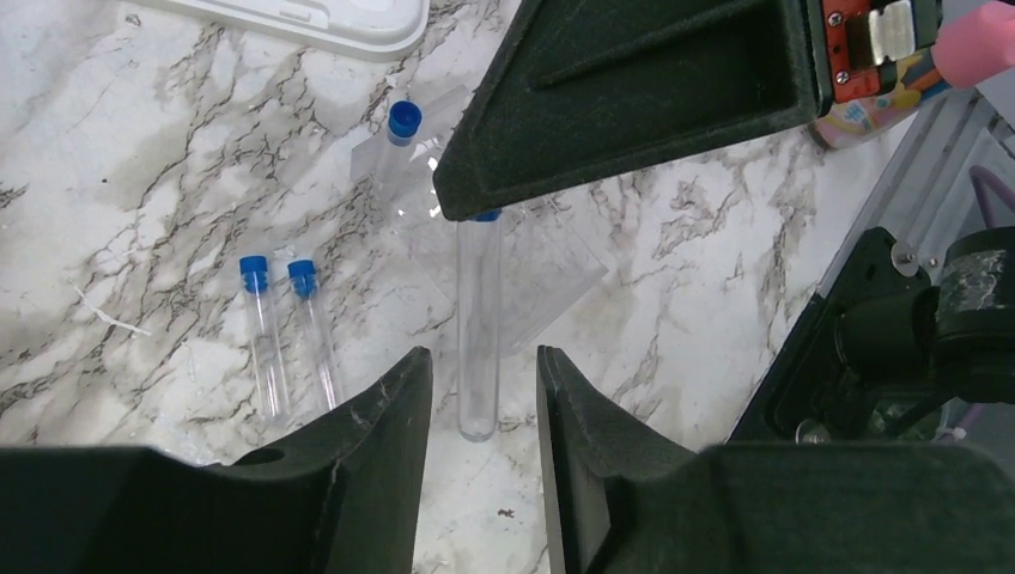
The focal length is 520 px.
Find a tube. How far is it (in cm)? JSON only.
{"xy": [266, 347], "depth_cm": 25.9}
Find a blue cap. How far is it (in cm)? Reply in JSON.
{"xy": [407, 114], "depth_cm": 21.1}
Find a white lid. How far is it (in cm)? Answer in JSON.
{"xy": [364, 29], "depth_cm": 29.3}
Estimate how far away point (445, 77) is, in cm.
32.1
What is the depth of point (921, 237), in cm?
43.5
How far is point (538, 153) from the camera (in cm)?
11.9
